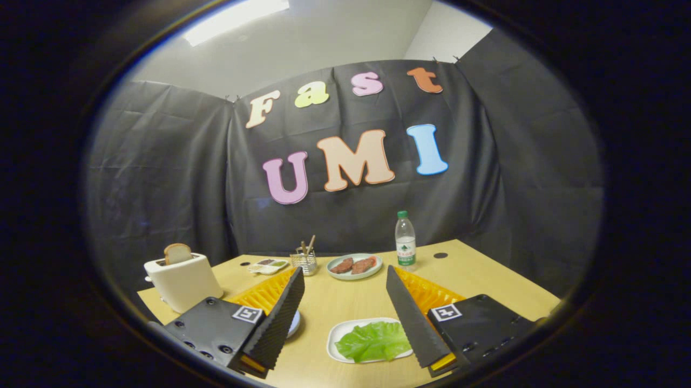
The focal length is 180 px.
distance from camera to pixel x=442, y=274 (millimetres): 464
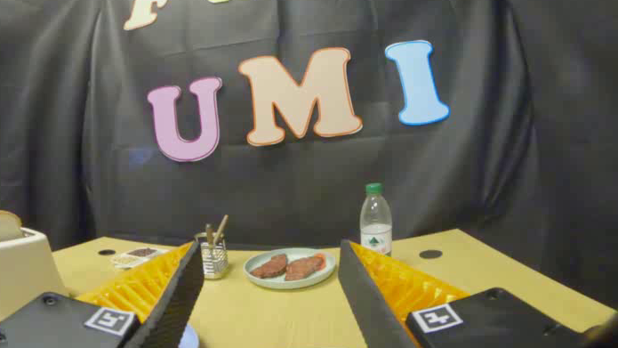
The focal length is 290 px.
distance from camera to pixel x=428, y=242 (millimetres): 756
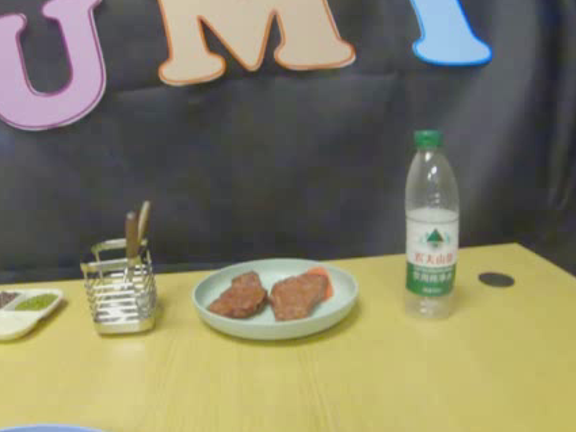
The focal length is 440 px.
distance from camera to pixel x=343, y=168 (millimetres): 846
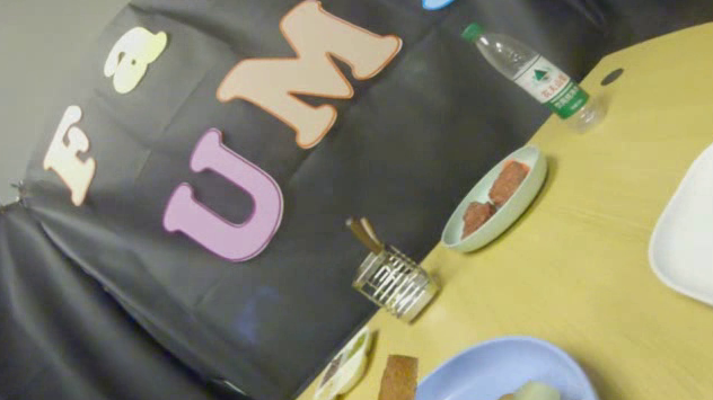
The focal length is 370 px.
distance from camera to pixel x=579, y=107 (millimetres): 437
